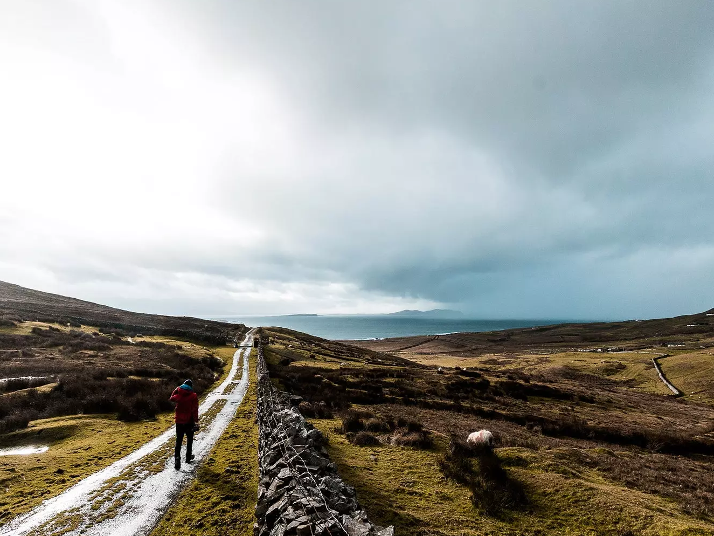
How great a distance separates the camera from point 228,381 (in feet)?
102

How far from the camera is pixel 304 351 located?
59.2 meters

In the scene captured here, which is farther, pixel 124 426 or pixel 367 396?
pixel 367 396

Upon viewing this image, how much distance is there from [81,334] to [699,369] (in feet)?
340

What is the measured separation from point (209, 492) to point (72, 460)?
22.2 ft

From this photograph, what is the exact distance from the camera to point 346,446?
13.7 metres

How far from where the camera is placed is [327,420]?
19.0 m

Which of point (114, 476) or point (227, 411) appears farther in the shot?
point (227, 411)

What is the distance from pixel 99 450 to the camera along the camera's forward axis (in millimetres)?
13392

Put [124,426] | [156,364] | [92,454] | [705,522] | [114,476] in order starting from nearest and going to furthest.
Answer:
[705,522] < [114,476] < [92,454] < [124,426] < [156,364]

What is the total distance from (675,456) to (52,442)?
3349 centimetres

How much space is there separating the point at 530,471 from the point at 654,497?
350cm

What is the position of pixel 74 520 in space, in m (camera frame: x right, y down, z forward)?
(-6.89, 6.22, 8.15)

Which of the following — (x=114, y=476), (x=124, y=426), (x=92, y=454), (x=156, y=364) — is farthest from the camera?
(x=156, y=364)

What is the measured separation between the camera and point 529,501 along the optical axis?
855 centimetres

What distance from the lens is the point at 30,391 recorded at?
19.5m

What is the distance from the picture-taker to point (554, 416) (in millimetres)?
28520

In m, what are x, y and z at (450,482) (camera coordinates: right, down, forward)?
(2.96, 6.76, 9.92)

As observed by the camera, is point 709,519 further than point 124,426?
No

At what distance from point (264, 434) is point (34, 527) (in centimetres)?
623

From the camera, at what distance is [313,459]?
8.55 meters

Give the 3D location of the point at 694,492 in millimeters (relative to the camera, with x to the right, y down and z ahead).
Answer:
(11729, 7841, 10627)

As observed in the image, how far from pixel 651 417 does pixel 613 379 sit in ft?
120
